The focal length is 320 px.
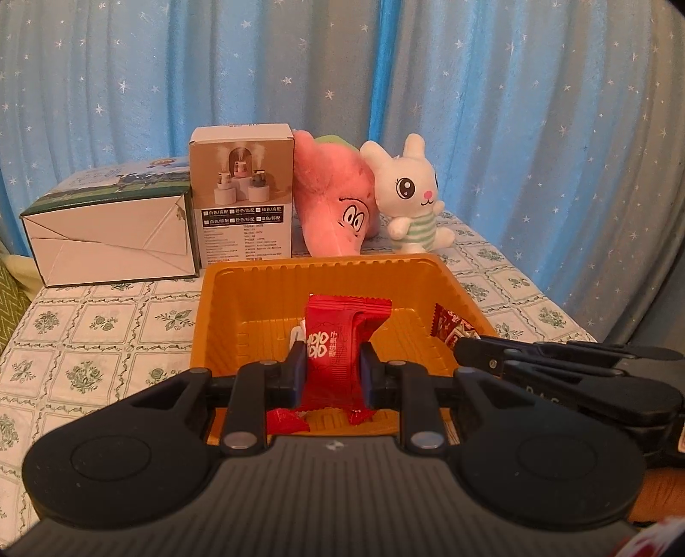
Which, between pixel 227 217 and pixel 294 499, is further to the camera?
pixel 227 217

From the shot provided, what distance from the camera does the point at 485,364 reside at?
168 millimetres

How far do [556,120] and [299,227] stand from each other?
684mm

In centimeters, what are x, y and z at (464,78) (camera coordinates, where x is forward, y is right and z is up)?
(52.9, 26.6, 39.4)

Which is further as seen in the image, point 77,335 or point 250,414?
point 77,335

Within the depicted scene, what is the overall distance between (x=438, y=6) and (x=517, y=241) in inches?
25.19

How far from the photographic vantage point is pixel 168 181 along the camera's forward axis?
1.244ft

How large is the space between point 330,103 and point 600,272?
1052mm

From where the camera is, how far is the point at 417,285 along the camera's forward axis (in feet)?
1.269

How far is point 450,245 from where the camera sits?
0.552m

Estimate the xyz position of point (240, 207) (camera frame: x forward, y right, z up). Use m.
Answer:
(0.404, -0.124, 0.085)

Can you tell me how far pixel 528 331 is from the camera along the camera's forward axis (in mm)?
377

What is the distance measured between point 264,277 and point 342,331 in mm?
216

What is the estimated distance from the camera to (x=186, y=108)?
62.5 centimetres

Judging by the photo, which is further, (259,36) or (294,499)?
(259,36)

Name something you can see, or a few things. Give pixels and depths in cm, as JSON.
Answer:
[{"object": "pink plush", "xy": [334, 202], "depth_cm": 44.7}, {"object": "brown product box", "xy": [242, 202], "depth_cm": 40.1}, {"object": "white bunny plush", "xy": [413, 197], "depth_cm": 43.3}, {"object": "orange tray", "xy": [326, 268], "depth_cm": 35.4}, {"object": "white-and-green carton", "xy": [107, 232], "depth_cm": 34.5}, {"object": "red snack packet", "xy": [343, 339], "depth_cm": 14.1}]

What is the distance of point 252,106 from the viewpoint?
608mm

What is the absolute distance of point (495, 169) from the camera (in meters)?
0.696
